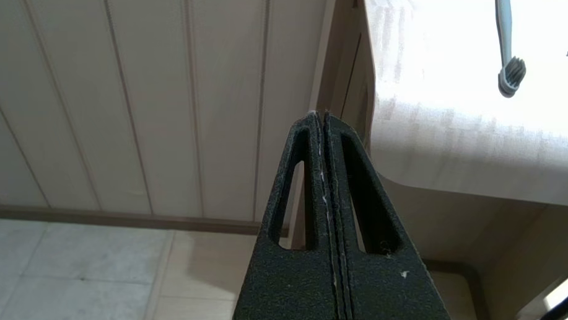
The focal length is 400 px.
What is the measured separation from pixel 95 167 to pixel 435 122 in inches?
34.01

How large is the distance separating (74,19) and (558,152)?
0.68 meters

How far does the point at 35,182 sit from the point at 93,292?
30.1cm

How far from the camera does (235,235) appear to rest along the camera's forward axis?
109.9 cm

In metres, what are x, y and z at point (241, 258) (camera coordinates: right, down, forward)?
(-0.111, 0.252, 1.060)

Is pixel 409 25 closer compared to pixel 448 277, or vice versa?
pixel 409 25

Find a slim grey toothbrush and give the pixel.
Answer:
(505, 37)

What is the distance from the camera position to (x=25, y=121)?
2.699ft

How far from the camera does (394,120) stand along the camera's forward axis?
0.25 m

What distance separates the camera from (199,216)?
3.537ft

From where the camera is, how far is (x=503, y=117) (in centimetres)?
24.7

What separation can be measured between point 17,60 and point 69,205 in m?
0.46

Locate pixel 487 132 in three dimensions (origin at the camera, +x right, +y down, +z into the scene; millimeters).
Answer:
(125, -17, 250)

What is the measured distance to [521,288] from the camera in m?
0.88

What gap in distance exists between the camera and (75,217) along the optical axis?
3.522 ft

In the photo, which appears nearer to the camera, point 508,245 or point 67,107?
point 67,107

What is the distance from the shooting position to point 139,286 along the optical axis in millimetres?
996

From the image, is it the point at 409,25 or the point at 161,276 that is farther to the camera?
the point at 161,276
